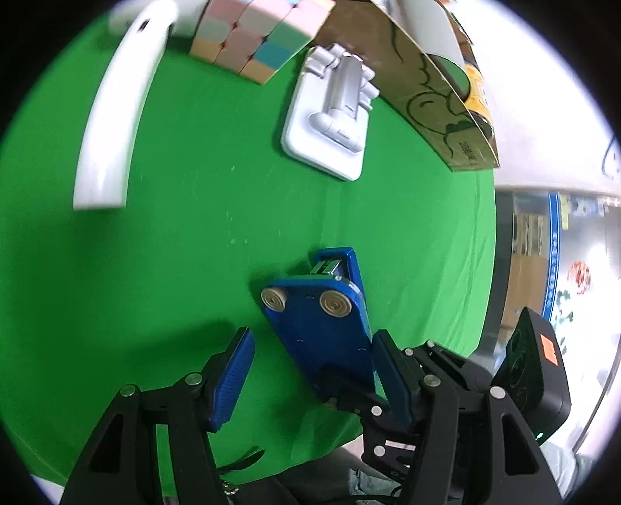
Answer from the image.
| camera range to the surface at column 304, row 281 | 11 cm |
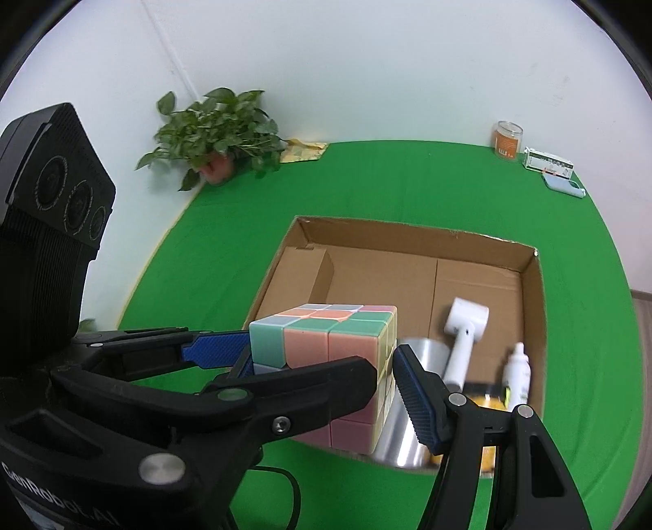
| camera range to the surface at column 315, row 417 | 6 cm |
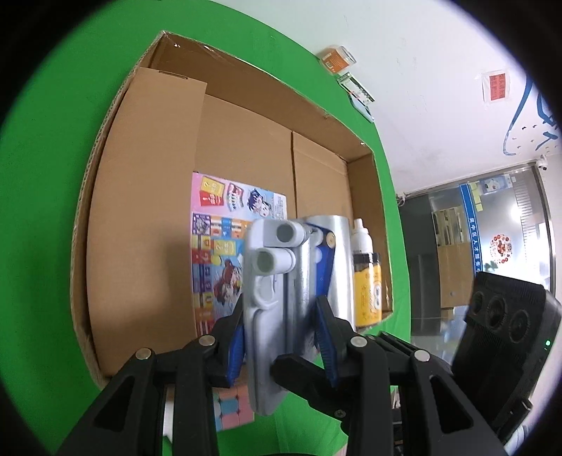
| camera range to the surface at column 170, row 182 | 14 cm |
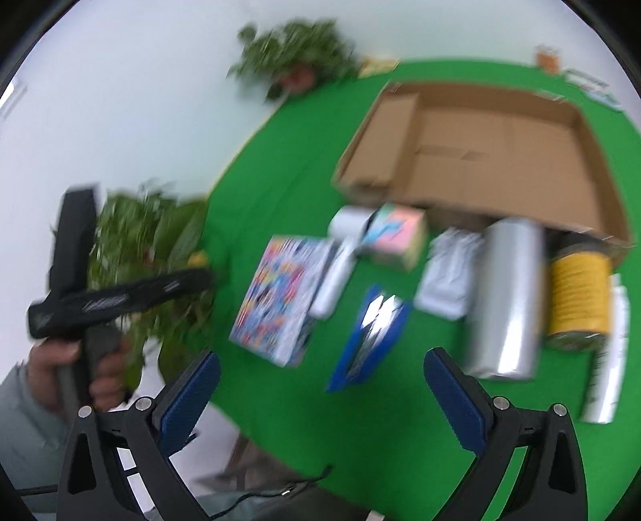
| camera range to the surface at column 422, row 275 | 31 cm |
